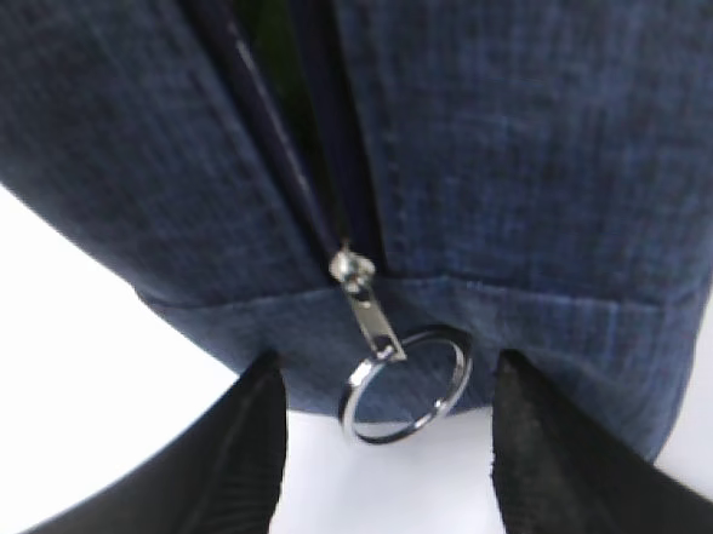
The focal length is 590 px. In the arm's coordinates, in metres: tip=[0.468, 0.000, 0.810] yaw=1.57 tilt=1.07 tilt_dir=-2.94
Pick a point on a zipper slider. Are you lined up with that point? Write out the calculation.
Zipper slider: pixel (352, 269)
Going straight down, the gripper lands at: (385, 393)
Offset right in the image ≈ 0.008 m (measured in the arm's xy plane; from this camera angle, the point appears left of the landing spot)
Offset up in the image ≈ 0.004 m
Image right, in the arm's axes = (cos(yaw), sin(yaw)) = (cos(1.57), sin(1.57)) = (0.001, 1.000)
Image up, in the arm's axes = (-sin(yaw), cos(yaw)) = (-1.000, 0.001)
Move = offset right * image right + offset up * image up = 0.008 * (0.001, 1.000) + 0.004 * (-1.000, 0.001) = (-0.004, 0.008) m
Goal = tip + move = (0.468, 0.000) + (-0.004, 0.008) = (0.464, 0.008) m
Length of the move = sqrt((-0.004)^2 + 0.008^2) = 0.009 m
Lined up (within 0.02 m)? 0.009 < 0.02, so yes
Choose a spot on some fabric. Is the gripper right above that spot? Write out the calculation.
Fabric: pixel (559, 144)
Going straight down, the gripper lands at: (385, 393)
Offset right in the image ≈ 0.041 m
Offset up in the image ≈ 0.002 m
Image right, in the arm's axes = (cos(yaw), sin(yaw)) = (cos(1.57), sin(1.57)) = (0.001, 1.000)
Image up, in the arm's axes = (-sin(yaw), cos(yaw)) = (-1.000, 0.001)
Move = offset right * image right + offset up * image up = 0.041 * (0.001, 1.000) + 0.002 * (-1.000, 0.001) = (-0.002, 0.041) m
Goal = tip + move = (0.468, 0.000) + (-0.002, 0.041) = (0.466, 0.041) m
Length of the move = sqrt((-0.002)^2 + 0.041^2) = 0.041 m
Lined up (within 0.02 m)? 0.041 >= 0.02, so no
